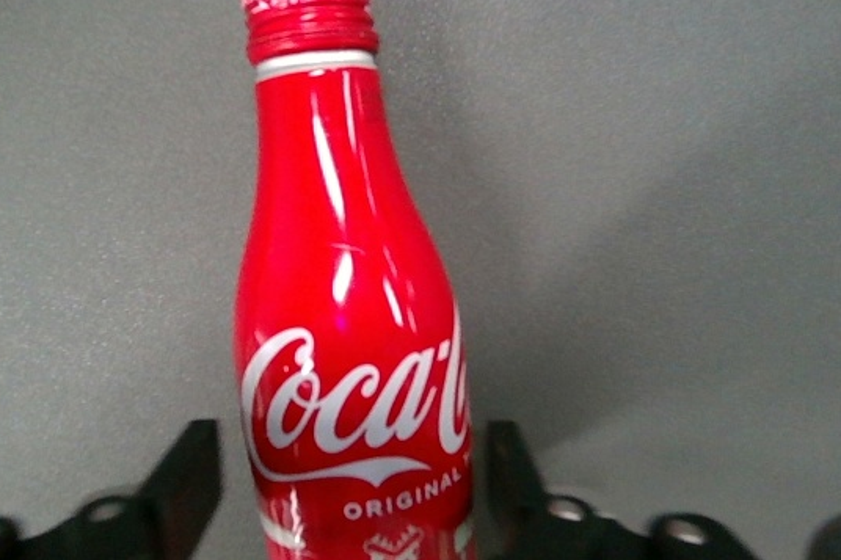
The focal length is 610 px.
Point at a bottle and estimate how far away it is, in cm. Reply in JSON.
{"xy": [347, 322], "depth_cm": 11.3}
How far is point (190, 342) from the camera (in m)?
0.171
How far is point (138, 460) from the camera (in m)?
0.175
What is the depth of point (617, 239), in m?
0.161
